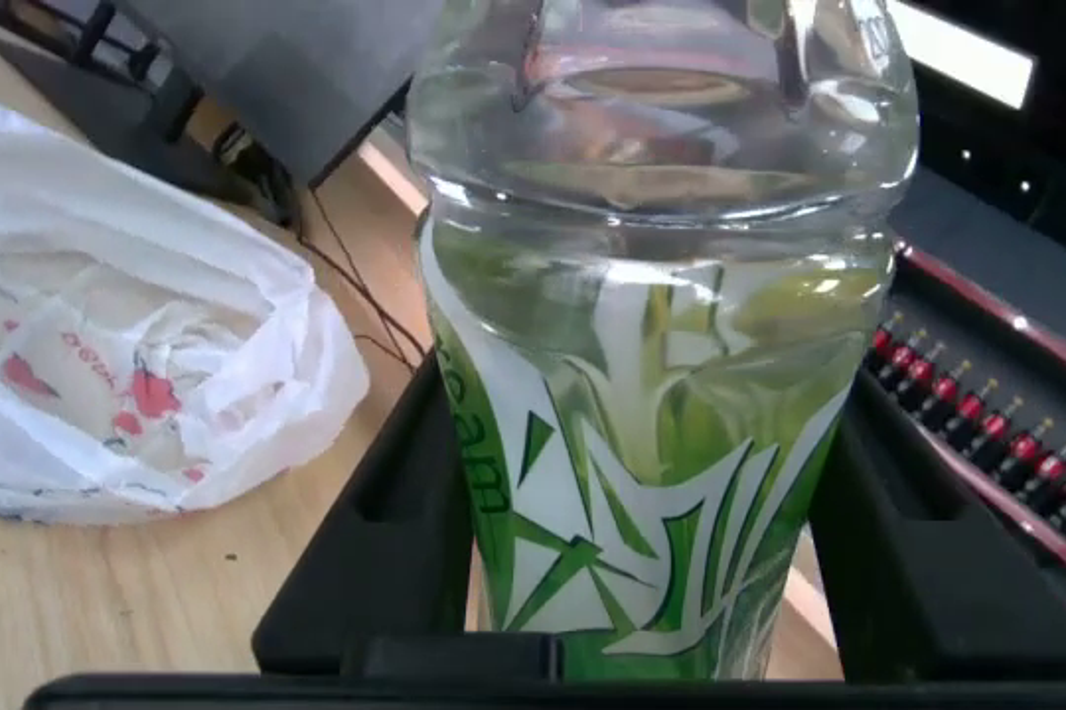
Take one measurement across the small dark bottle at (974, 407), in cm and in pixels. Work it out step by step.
Physical span ≈ 19.1 cm
Edge pixels: (949, 442), (995, 380)
Span in the image = √((995 − 949)² + (442 − 380)²) = 77 px
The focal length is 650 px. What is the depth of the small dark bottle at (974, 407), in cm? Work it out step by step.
Depth = focal length × physical span / span in the image = 650 × 19.1 / 77 = 161.2 cm
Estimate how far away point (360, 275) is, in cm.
79.5
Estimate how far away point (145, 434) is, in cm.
38.5
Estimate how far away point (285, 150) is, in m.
0.690
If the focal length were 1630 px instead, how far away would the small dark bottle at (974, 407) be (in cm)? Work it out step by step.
Depth = focal length × physical span / span in the image = 1630 × 19.1 / 77 = 404.3 cm
